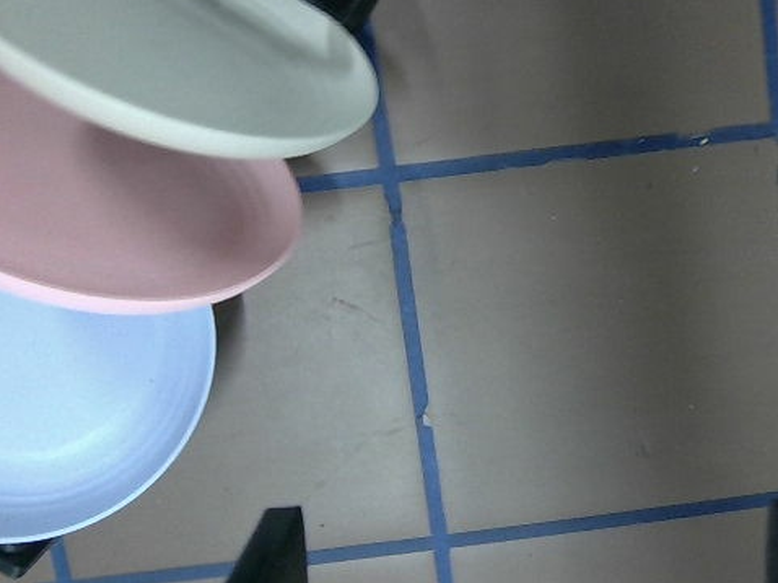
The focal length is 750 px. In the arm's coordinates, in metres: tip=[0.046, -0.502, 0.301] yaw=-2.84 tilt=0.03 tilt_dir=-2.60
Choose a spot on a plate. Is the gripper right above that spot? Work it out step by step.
Plate: at (111, 10)
Going straight down, the gripper lands at: (479, 290)
Gap right in the image ≈ -0.167 m
Gap up in the image ≈ 0.150 m
Image right, in the arm's axes = (cos(yaw), sin(yaw)) = (cos(-2.84), sin(-2.84)) = (-0.955, -0.297)
Image up, in the arm's axes = (-sin(yaw), cos(yaw)) = (0.297, -0.955)
Move = gap right × image right + gap up × image up = -0.167 × (-0.955, -0.297) + 0.150 × (0.297, -0.955) = (0.204, -0.094) m
New position = tip + move = (0.046, -0.502) + (0.204, -0.094) = (0.250, -0.596) m
Length of the move = √(0.204² + (-0.094)²) = 0.225 m
Lined up (within 0.02 m)? 0.225 ≥ 0.02, so no
